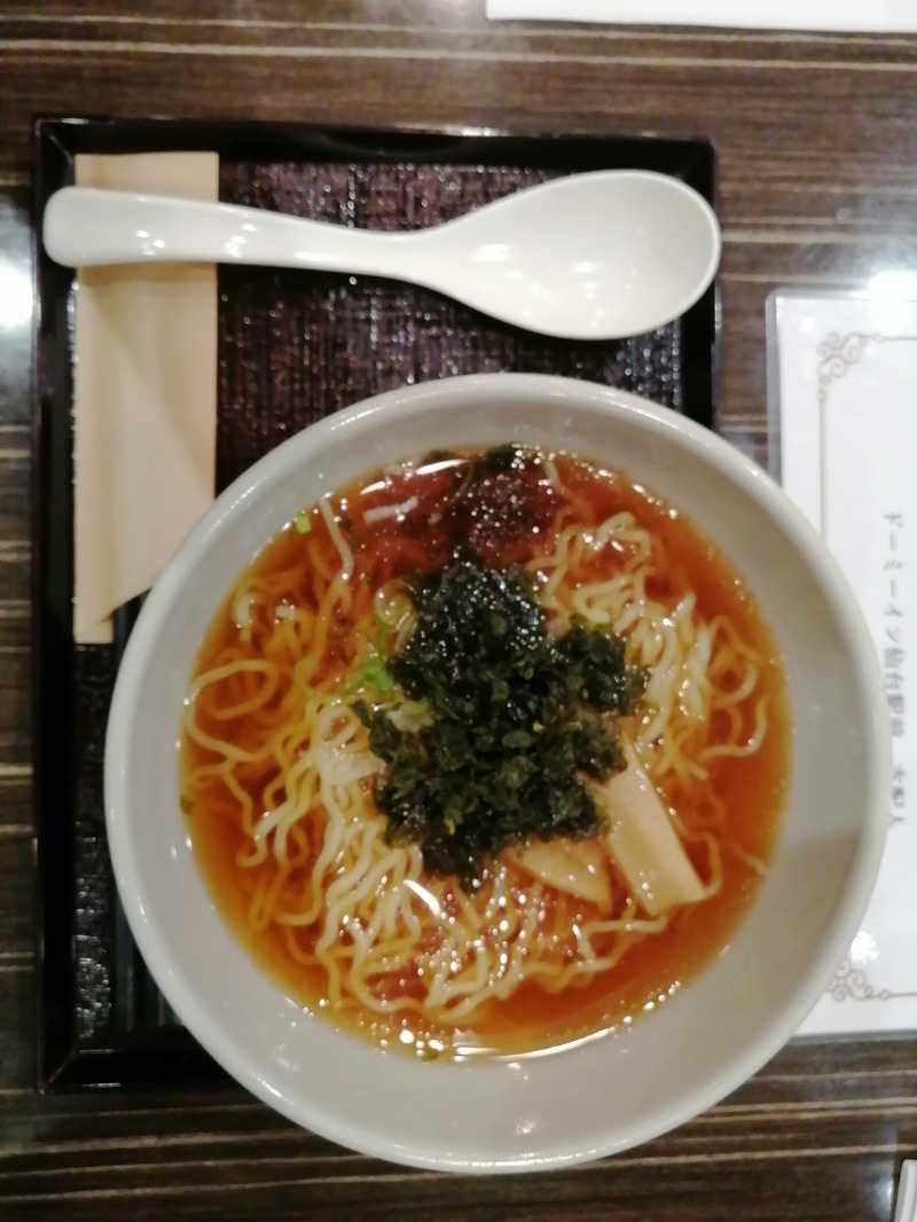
From where this photo was taken, how far away is point (703,808)?
[A] 49cm
[B] 34cm
[C] 23cm
[B]
From where this photo was taken, how far away is the ramen bowl rim at (344,436)?
[A] 29cm
[B] 63cm
[C] 13cm
[A]
From where this photo was taken, how far away is the white plastic spoon at (464,258)?
[A] 34cm
[B] 52cm
[C] 79cm
[A]
From where this photo was taken, how far away is the white ceramic bowl at (661,1040)?
[A] 32cm
[B] 64cm
[A]
